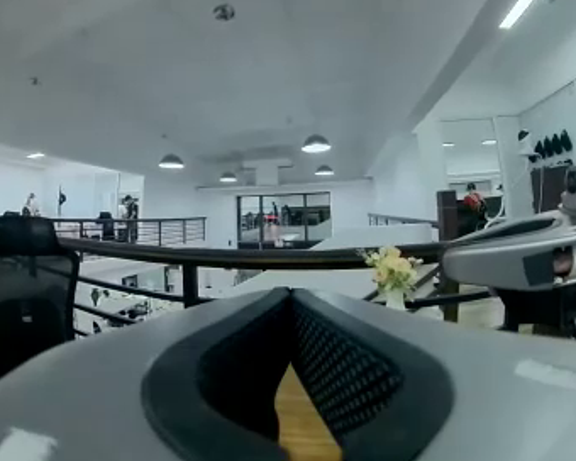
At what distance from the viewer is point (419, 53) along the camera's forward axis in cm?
186.6

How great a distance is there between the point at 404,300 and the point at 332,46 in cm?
346.3

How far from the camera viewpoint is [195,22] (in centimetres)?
234.9

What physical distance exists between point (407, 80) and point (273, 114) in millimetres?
3051

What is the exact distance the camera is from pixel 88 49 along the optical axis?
2.449 m

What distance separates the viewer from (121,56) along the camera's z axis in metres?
2.732

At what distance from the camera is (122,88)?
3464mm

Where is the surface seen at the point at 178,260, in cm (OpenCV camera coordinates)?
(-48.1, 14.4, 110.6)

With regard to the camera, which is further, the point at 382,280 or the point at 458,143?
the point at 458,143

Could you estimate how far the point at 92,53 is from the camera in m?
2.527

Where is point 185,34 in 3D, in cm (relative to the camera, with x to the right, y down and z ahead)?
(-136.7, -246.7, 253.3)

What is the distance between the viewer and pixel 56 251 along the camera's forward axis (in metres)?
0.969

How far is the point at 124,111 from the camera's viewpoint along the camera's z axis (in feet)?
13.167

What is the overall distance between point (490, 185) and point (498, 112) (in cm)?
112.3

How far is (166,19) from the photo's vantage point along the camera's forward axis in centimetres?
222.9

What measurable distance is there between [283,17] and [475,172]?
341.4cm

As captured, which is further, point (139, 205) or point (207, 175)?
point (207, 175)

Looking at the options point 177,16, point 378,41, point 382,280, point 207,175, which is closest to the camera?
point 382,280

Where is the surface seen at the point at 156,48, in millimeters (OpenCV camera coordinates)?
(-1875, -2441, 2714)

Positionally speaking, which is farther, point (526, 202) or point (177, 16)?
point (526, 202)

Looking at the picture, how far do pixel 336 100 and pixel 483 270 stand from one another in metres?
4.808

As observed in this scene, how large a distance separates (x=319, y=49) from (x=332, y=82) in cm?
79.1

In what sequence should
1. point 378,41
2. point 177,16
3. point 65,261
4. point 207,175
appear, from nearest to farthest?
point 65,261 < point 177,16 < point 378,41 < point 207,175
